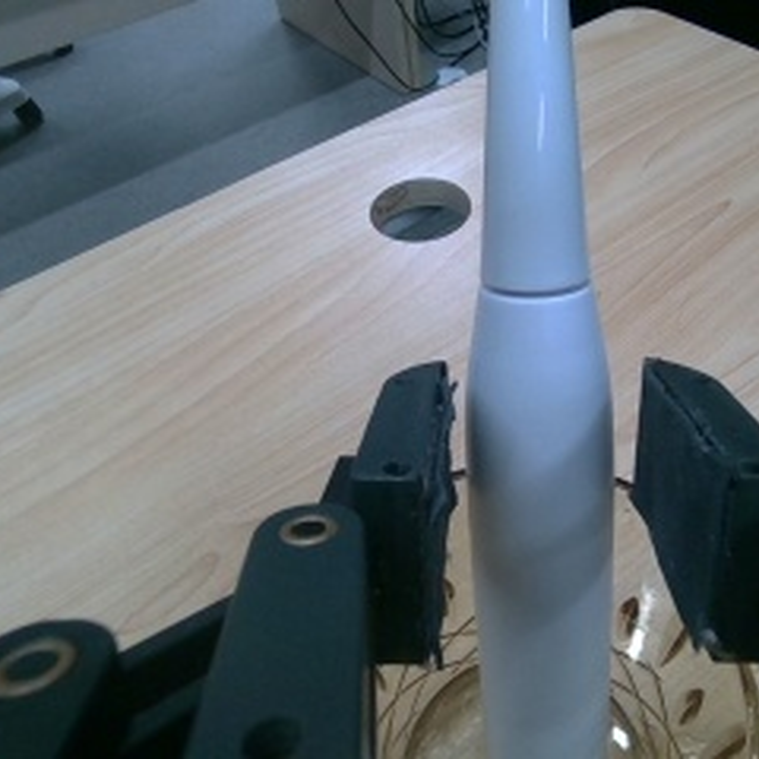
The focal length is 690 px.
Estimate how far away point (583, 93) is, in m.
0.392
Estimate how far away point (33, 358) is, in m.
0.285
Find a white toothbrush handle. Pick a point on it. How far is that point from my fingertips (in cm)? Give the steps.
Where the fingertips would meet: at (533, 425), depth ~ 11.4 cm
White toothbrush handle: at (532, 460), depth ~ 9.4 cm
Forward = object depth - fingertip depth = 9.4 - 11.4 = -2.0 cm
Right of the fingertips ~ -0.2 cm
Down from the fingertips ~ 0.3 cm
Straight-line distance = sqrt(forward**2 + right**2 + down**2) = sqrt((-2.0)**2 + (-0.2)**2 + 0.3**2) = 2.0 cm
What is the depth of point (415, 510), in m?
0.076
